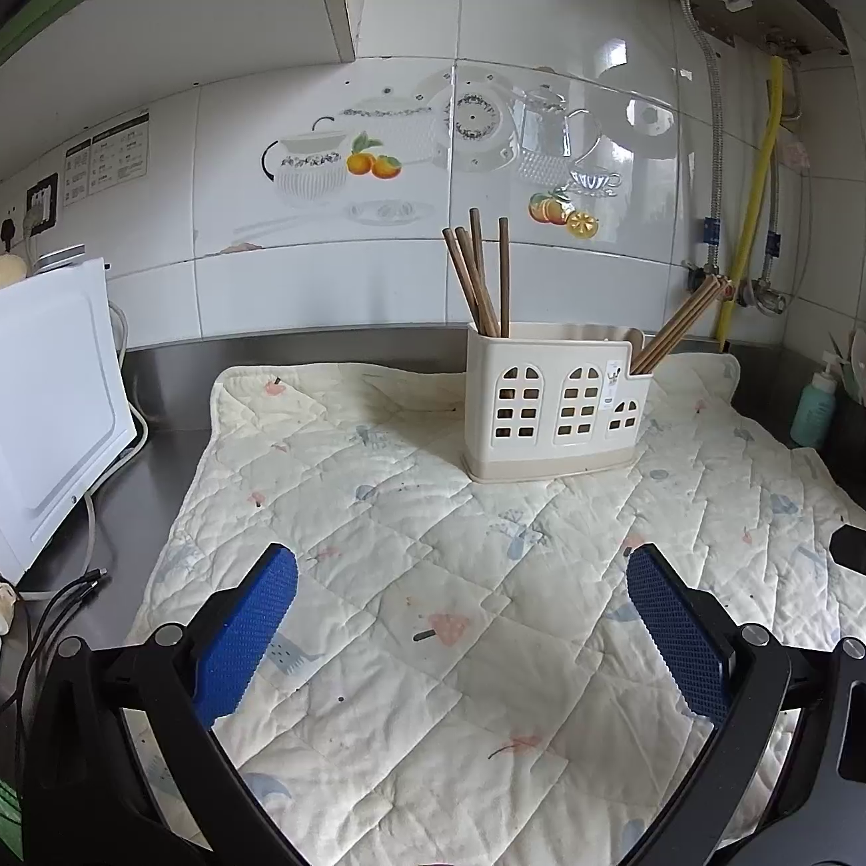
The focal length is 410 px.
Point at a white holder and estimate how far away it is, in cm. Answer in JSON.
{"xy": [555, 404], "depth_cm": 37.4}
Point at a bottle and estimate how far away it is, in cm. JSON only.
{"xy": [815, 413], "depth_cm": 47.7}
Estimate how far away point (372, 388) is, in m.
0.49
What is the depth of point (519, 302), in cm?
51.9
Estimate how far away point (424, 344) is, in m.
0.50
